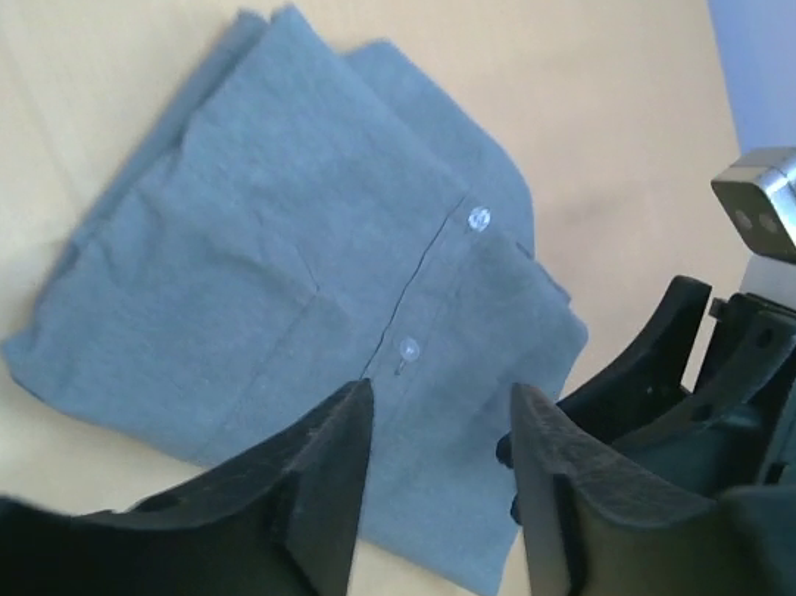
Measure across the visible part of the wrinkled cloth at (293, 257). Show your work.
Real span ≈ 26.4 cm
Edges: (115, 179), (565, 376)
Apparent span = √((565 - 115)² + (376 - 179)²) = 491 px
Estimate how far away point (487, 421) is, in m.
0.33
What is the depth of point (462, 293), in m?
0.32
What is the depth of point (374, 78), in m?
0.30
